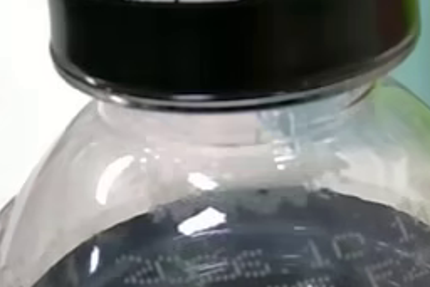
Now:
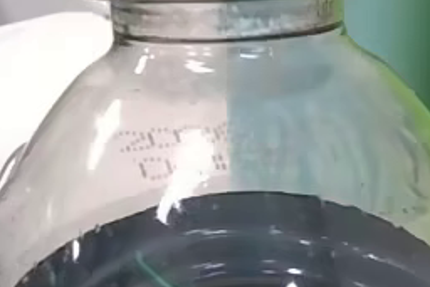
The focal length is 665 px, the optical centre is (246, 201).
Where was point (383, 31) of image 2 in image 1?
out of view
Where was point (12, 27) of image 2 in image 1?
out of view
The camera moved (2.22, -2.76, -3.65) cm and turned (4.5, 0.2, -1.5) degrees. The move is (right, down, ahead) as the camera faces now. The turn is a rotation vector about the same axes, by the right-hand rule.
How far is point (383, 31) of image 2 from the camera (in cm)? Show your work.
In image 1: out of view, so can't triangulate
Estimated depth ~ 32.9 cm
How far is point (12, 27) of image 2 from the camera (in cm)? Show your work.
In image 1: out of view, so can't triangulate
Estimated depth ~ 80.6 cm
